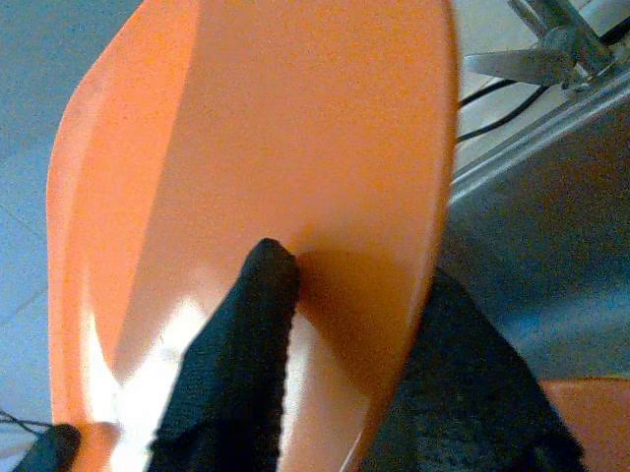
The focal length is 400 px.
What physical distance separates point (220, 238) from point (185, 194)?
30 millimetres

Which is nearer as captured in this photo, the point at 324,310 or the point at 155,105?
the point at 324,310

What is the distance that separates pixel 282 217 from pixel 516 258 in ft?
1.03

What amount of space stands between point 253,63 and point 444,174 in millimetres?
82

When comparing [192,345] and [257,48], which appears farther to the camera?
[257,48]

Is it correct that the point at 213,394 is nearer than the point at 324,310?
Yes

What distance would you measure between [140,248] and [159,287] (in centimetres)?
2.6

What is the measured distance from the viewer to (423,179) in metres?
0.08

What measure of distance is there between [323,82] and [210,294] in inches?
2.95

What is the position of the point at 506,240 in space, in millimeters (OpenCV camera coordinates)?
(174, 9, 352)

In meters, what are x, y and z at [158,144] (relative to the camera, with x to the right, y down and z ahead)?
(-0.065, -0.036, 0.165)

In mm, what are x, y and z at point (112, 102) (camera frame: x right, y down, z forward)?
(-102, -65, 200)

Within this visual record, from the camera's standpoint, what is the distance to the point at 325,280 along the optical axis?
0.313ft

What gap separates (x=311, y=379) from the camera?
3.65 inches

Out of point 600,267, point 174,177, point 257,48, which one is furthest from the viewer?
point 600,267

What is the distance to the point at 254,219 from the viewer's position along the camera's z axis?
0.394ft

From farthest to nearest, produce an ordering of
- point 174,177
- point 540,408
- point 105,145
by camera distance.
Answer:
point 105,145
point 174,177
point 540,408

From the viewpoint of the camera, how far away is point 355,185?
0.09 m

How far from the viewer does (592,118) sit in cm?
26.5

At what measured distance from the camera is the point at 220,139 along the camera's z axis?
137 millimetres

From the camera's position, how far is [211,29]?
0.478 feet

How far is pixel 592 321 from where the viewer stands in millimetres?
342

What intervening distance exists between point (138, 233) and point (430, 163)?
0.454ft
